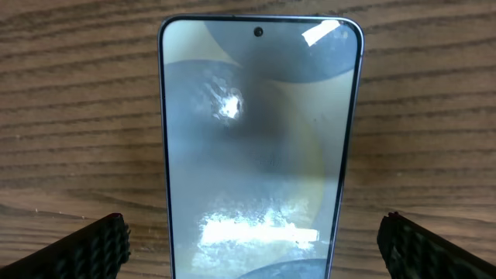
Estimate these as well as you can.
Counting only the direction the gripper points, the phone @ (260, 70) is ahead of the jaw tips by 0.026 m.
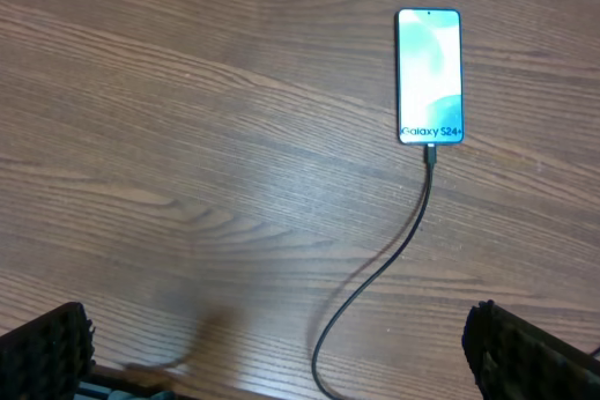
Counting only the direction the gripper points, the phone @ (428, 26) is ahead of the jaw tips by 0.398 m.
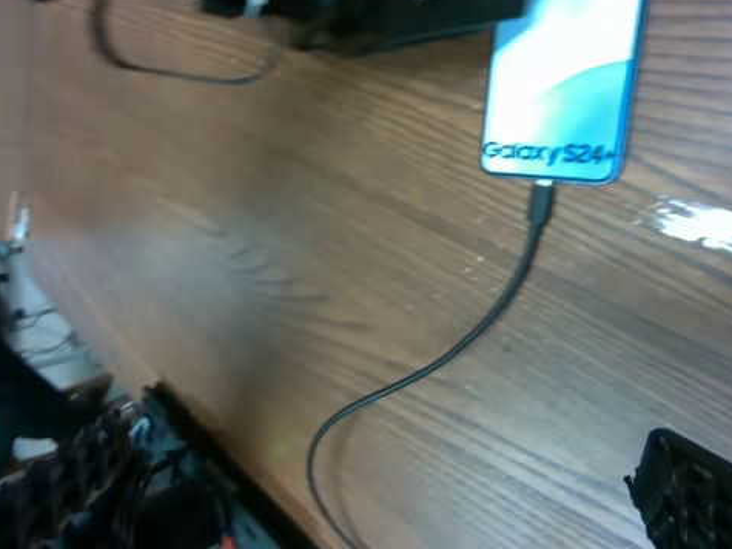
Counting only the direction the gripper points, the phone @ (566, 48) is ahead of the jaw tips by 0.197 m.
